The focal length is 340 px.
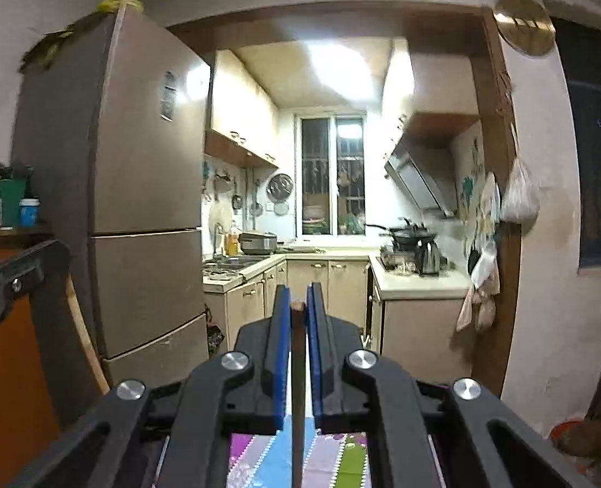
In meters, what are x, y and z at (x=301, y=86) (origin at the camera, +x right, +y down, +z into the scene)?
(0.008, -1.445, 2.848)

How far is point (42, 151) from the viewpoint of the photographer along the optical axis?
32.73 inches

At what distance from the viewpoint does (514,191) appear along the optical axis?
1.142 m

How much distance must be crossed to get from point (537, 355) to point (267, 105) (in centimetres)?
292.9

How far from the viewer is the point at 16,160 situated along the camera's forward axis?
2.922 feet

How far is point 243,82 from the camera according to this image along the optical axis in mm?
2367

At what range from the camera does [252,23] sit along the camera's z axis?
1.346 m

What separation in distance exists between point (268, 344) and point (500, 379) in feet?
5.301

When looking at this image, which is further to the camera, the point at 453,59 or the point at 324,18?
the point at 453,59

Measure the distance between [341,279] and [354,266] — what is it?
170 millimetres

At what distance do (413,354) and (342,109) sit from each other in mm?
2758

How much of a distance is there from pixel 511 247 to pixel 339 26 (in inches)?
51.20

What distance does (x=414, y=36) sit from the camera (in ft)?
4.666

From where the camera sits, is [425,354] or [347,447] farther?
[425,354]

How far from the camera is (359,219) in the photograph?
3547 millimetres

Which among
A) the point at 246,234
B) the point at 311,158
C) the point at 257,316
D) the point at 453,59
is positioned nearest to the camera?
the point at 453,59

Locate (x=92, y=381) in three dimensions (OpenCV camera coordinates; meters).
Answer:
(-0.635, 0.439, 0.828)

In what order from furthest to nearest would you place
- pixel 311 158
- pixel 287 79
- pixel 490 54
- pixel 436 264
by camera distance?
pixel 311 158, pixel 287 79, pixel 436 264, pixel 490 54

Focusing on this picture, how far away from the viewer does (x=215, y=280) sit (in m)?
1.837

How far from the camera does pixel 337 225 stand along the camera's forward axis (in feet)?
11.791

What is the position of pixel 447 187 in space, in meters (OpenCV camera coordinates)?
(0.993, -0.364, 2.093)

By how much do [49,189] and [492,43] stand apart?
1.836 metres

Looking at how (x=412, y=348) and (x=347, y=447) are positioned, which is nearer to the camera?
(x=347, y=447)
